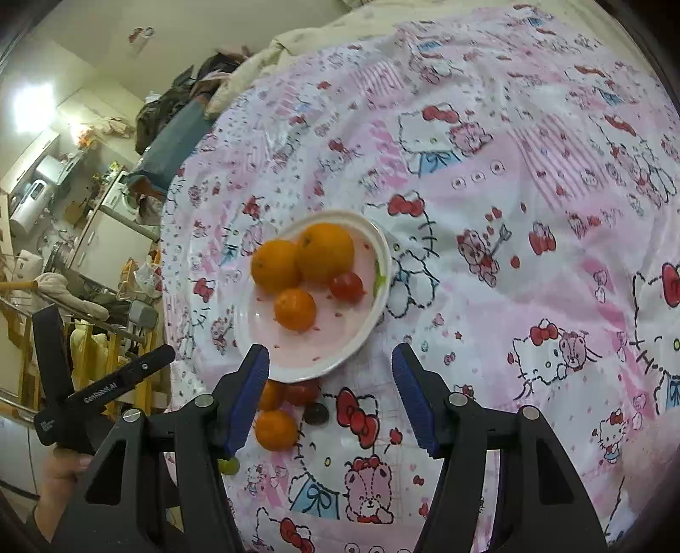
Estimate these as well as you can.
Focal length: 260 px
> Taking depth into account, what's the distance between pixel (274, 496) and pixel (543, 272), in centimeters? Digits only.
32.3
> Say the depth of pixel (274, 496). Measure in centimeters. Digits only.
19.5
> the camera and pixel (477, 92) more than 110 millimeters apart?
Yes
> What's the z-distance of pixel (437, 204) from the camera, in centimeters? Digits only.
22.9
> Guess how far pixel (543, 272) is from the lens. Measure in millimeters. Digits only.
164
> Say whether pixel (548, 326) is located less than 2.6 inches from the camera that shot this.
No
